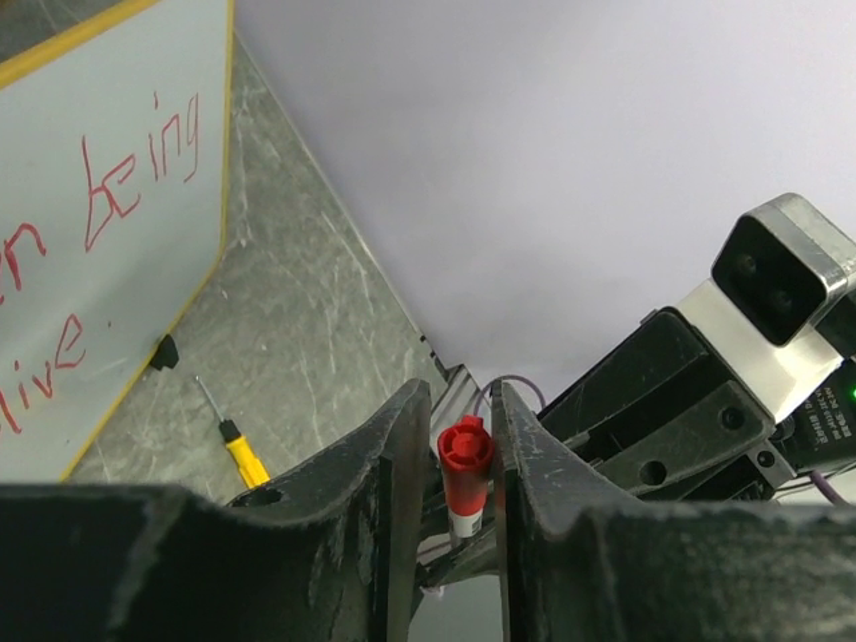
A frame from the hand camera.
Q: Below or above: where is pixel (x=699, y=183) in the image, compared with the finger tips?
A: above
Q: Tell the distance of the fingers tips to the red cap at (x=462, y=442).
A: approx 23 millimetres
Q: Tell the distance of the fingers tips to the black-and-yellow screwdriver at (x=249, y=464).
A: approx 445 millimetres
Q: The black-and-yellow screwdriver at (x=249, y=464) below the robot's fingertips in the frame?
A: yes
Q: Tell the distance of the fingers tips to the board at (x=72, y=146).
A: approx 262 millimetres
